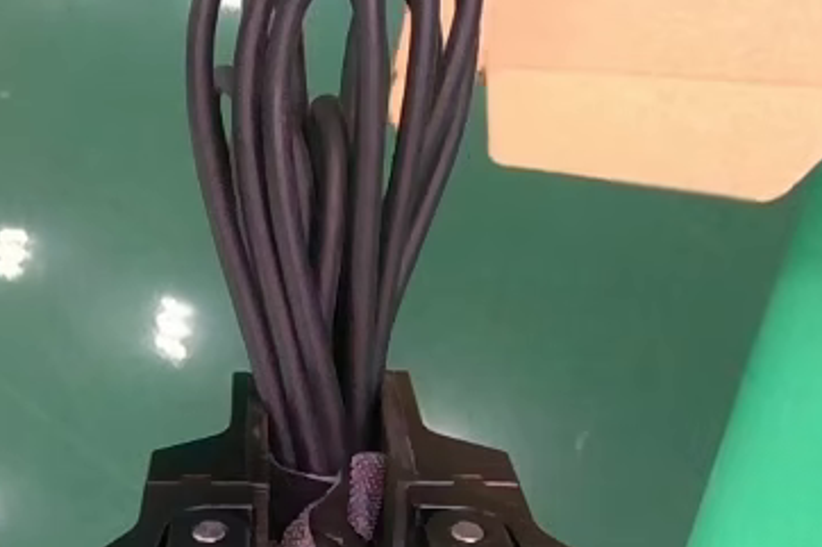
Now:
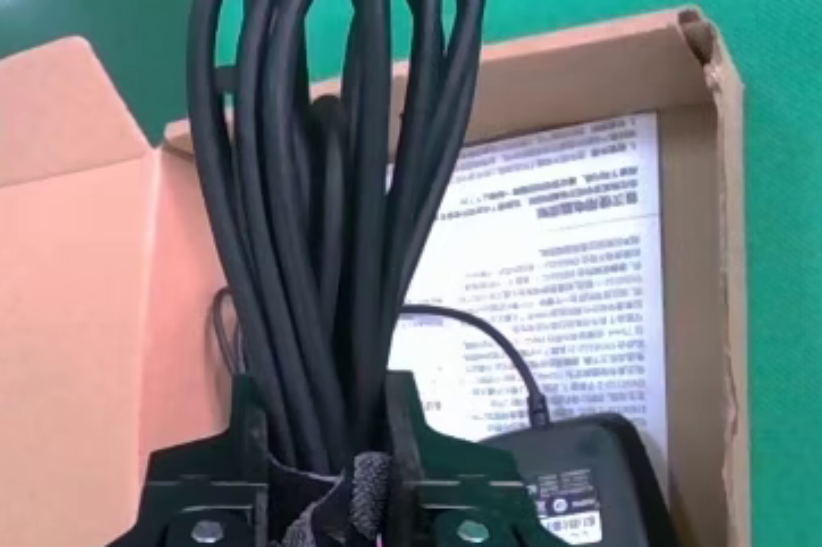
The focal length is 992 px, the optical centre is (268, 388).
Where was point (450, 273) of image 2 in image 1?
out of view
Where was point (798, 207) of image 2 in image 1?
out of view
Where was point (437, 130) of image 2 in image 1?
moved
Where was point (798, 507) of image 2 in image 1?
out of view
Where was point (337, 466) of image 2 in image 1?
moved
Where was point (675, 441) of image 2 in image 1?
out of view
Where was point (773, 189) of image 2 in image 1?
out of view
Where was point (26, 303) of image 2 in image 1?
out of view
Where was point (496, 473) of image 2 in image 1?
on the gripper
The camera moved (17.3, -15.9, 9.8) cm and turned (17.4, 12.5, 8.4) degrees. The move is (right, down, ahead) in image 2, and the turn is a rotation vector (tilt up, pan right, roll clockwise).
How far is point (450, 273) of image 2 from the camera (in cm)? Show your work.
In image 1: out of view, so can't triangulate
Depth ≈ 29.7 cm
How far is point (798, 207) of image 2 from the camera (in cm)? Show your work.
In image 1: out of view, so can't triangulate
Depth ≈ 25.8 cm
